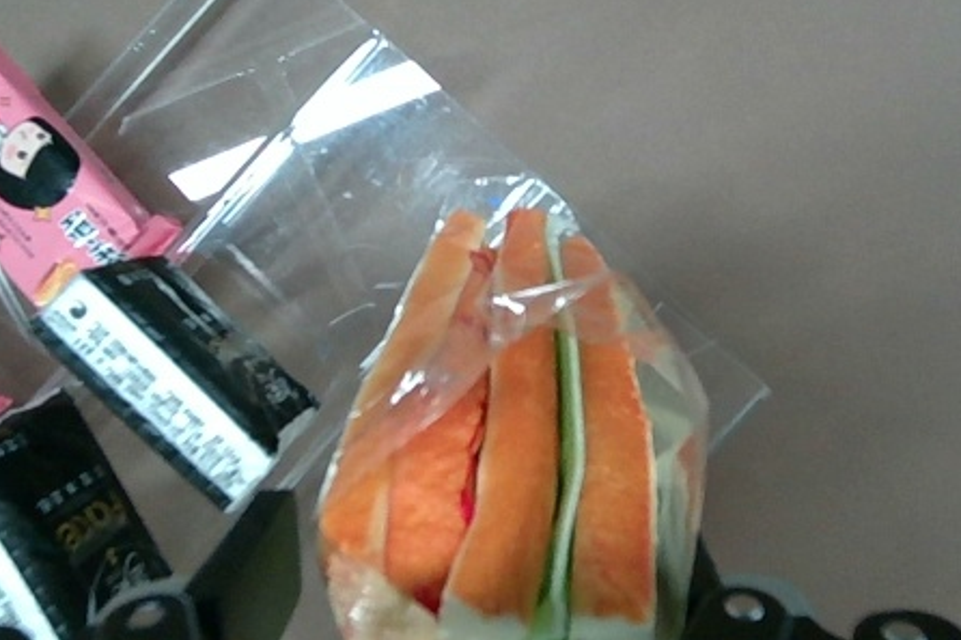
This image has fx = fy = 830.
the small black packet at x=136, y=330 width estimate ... 44 mm.
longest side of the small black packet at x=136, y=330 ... 72 mm.
